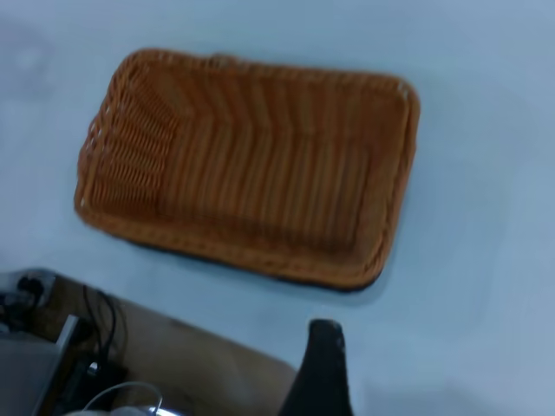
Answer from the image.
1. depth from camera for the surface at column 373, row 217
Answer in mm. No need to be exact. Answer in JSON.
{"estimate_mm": 481}
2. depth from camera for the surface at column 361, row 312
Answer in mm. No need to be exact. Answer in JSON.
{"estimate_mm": 555}
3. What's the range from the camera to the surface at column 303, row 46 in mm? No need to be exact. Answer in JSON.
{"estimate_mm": 653}
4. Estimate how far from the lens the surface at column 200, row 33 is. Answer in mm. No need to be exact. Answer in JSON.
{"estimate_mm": 681}
